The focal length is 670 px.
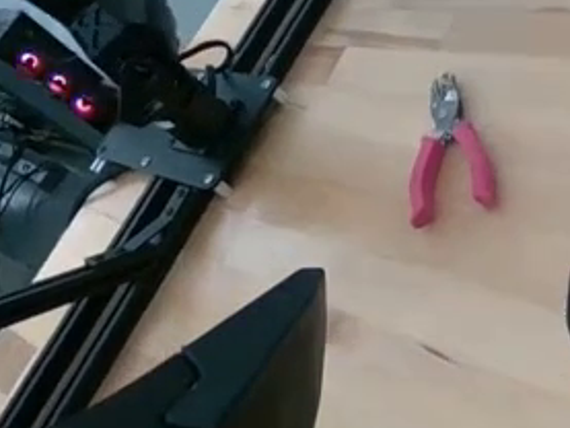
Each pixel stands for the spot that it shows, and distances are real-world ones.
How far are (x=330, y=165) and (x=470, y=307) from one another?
0.196 metres

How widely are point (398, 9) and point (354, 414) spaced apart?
37.6 centimetres

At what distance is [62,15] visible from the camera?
55.2 cm

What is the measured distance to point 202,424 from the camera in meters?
0.063

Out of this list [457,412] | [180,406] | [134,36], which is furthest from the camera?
[134,36]

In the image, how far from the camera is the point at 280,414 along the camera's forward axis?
82 millimetres

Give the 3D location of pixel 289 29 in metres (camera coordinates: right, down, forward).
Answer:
(0.006, -0.187, 0.680)

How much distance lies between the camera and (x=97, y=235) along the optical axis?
0.722 m

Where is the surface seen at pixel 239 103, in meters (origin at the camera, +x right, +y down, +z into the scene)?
(-0.041, -0.106, 0.650)

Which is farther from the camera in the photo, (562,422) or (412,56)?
(412,56)

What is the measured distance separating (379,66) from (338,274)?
0.669ft

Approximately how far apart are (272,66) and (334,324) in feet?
0.956

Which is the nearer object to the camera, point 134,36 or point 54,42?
point 134,36

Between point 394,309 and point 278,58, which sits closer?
point 394,309

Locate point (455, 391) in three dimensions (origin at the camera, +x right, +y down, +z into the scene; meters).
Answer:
(0.105, 0.109, 0.405)

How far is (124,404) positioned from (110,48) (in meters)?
0.525

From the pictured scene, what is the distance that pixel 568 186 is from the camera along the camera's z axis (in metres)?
0.422

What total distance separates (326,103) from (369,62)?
0.055 meters

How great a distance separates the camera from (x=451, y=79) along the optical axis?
1.709 ft

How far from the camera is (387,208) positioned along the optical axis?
50.9 centimetres

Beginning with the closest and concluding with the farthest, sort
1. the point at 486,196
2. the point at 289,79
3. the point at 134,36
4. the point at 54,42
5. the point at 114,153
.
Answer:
1. the point at 486,196
2. the point at 134,36
3. the point at 289,79
4. the point at 114,153
5. the point at 54,42

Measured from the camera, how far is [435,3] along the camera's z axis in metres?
0.593

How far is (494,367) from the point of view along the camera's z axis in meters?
0.396
